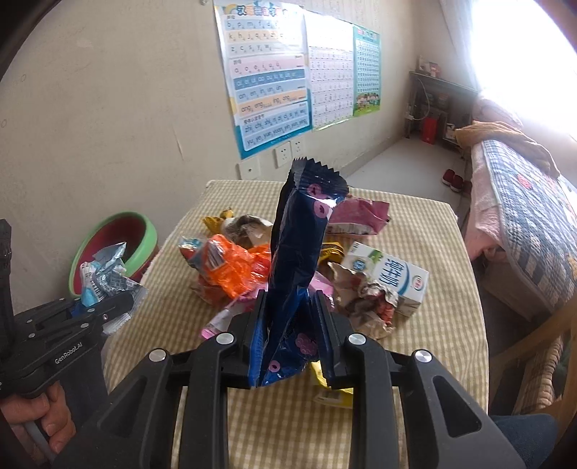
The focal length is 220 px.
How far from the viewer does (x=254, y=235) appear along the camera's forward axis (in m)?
0.31

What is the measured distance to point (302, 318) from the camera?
0.11 m

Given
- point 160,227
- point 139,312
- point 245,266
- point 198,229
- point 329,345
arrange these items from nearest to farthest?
1. point 329,345
2. point 245,266
3. point 139,312
4. point 198,229
5. point 160,227

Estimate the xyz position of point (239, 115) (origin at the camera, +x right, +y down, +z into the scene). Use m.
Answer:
(-0.161, -0.416, 0.623)

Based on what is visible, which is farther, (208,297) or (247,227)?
(247,227)

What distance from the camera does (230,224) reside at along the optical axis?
0.33 m

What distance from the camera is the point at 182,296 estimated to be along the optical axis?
289mm

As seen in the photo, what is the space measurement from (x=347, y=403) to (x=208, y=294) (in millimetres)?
201

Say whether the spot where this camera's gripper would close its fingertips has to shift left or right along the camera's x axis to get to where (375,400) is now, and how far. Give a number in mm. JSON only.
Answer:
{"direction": "right", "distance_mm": 22}

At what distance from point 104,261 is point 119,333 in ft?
0.56

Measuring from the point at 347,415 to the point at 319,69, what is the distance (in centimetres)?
109.3

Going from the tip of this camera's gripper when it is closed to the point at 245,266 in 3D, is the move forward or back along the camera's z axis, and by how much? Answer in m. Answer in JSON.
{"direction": "forward", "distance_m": 0.116}

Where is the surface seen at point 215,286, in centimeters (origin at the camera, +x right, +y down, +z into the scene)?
(-9.2, 5.5, 26.3)

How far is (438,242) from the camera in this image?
12.49 inches

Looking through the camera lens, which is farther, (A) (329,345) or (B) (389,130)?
(B) (389,130)

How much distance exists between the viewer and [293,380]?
205mm

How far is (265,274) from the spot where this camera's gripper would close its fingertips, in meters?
0.14

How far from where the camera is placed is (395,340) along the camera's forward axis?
22.2 cm

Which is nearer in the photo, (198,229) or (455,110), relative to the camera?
(198,229)

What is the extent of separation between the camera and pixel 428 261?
0.29 metres

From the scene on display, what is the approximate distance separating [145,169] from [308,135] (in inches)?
27.44

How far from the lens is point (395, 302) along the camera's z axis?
0.20 m

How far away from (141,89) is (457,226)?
0.78m

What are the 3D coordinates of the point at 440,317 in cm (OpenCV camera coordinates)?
(20.1, 9.8, 23.1)

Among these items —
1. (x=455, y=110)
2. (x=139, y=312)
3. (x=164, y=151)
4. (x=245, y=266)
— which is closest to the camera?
(x=245, y=266)

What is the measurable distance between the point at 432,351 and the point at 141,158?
2.346 ft

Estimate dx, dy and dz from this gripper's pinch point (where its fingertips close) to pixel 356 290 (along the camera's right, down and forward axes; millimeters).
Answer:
(68, 13, 89)
